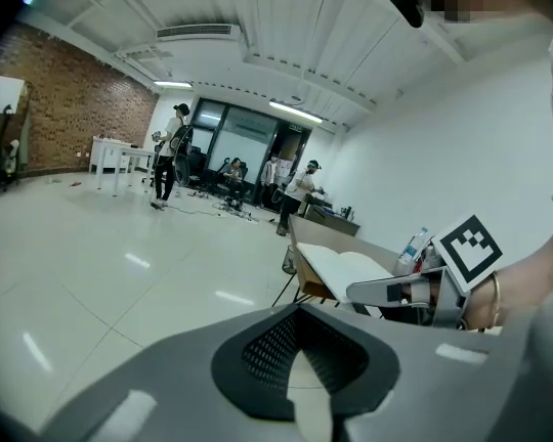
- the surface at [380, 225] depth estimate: 1.4 m
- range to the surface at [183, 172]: 2.0 m
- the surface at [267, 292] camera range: 1.3 m
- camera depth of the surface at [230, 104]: 3.7 m
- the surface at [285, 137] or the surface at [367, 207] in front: the surface at [367, 207]
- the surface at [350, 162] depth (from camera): 2.5 m
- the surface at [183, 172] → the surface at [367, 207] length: 2.5 m
